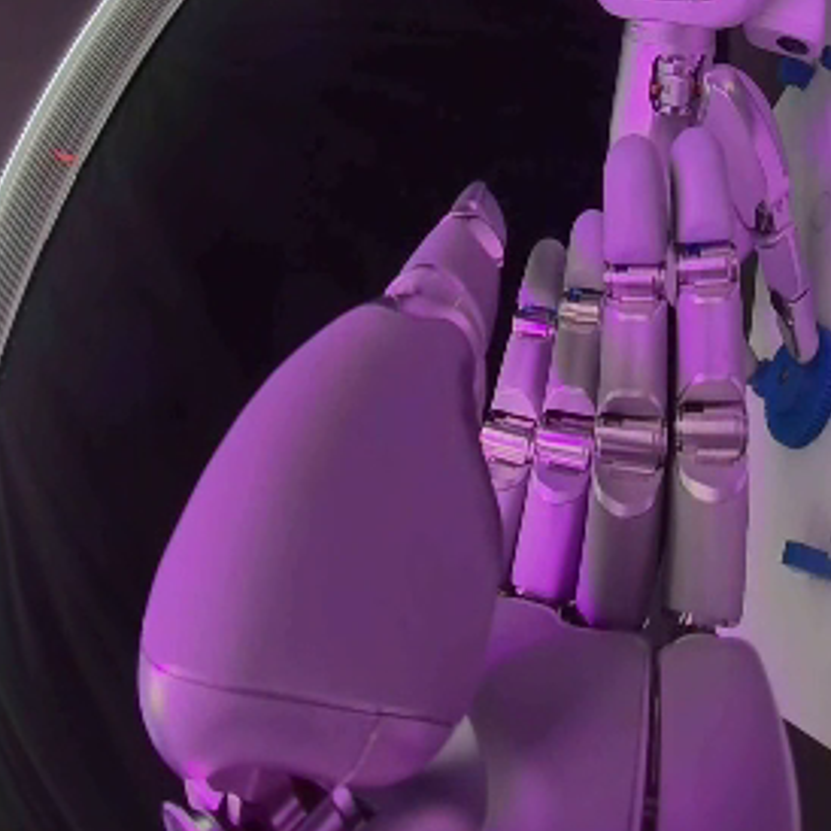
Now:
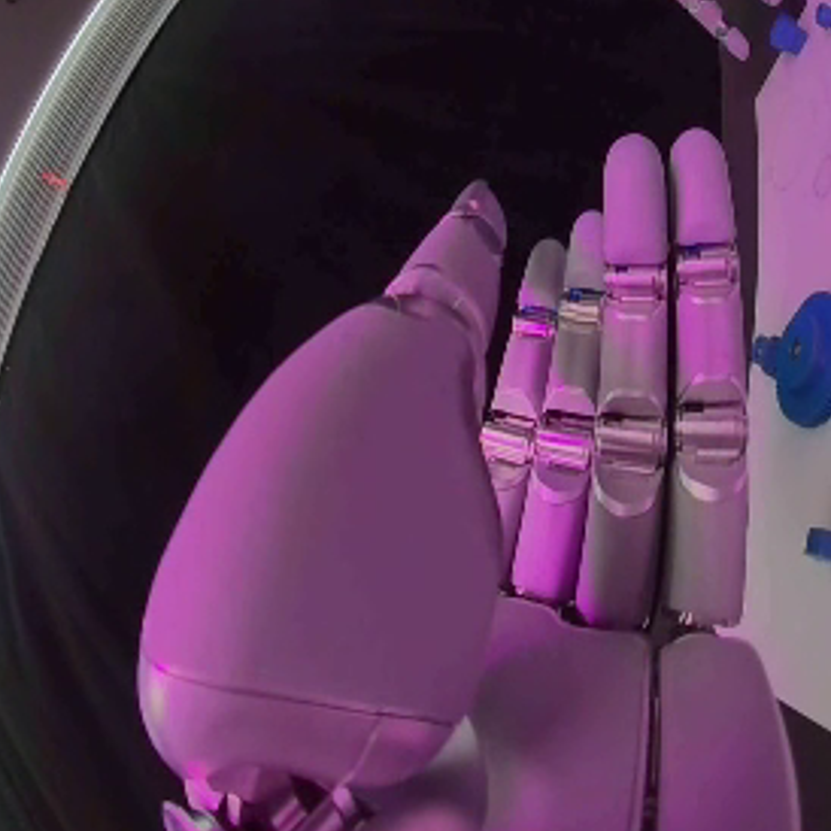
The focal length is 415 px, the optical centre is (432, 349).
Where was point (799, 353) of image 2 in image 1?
[786, 377]
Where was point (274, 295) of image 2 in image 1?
[282, 286]
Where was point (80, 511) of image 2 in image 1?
[81, 488]
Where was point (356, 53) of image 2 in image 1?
[370, 50]
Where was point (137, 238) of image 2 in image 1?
[147, 220]
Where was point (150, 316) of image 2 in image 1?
[157, 300]
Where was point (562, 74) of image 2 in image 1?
[573, 85]
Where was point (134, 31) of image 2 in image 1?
[149, 14]
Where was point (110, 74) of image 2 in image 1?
[123, 55]
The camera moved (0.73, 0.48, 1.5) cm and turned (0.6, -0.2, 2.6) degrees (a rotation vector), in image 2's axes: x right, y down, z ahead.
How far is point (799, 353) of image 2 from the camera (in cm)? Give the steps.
Match in image 1: (786, 377)
Lens distortion: too large to triangulate
Depth by eye ≈ 17.5 cm
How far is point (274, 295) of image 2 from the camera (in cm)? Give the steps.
Match in image 1: (282, 286)
Lens distortion: too large to triangulate
Depth by eye ≈ 63.1 cm
